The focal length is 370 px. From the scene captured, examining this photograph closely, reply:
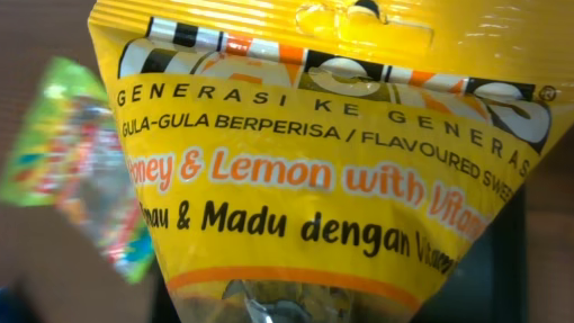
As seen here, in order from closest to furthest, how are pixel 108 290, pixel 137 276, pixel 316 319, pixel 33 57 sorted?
pixel 316 319, pixel 137 276, pixel 108 290, pixel 33 57

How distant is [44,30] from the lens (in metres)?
0.44

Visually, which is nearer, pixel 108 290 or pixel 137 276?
pixel 137 276

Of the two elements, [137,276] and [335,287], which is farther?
[137,276]

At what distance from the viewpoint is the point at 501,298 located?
0.22 meters

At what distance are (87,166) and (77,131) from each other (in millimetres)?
35

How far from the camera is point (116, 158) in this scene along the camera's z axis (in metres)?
0.31

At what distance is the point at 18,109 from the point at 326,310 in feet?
1.57

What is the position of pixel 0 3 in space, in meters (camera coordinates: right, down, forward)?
(-0.368, -0.202, 0.480)

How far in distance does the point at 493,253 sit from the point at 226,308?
0.22 m

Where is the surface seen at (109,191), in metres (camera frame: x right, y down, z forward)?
(-0.147, 0.025, 0.304)

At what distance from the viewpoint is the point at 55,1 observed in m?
0.44

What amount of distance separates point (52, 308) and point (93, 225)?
0.347ft

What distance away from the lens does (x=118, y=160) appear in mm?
306

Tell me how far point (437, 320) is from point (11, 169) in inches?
14.96

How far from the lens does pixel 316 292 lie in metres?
0.07

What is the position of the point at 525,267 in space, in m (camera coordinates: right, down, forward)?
(0.146, 0.065, 0.217)

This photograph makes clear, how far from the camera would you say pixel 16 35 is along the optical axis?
1.485 feet

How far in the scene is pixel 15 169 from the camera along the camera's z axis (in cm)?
33.9

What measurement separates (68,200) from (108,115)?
8.3cm

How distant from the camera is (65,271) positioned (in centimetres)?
34.0

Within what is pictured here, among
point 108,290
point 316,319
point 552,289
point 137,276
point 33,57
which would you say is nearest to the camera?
point 316,319

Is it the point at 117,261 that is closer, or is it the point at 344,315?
the point at 344,315
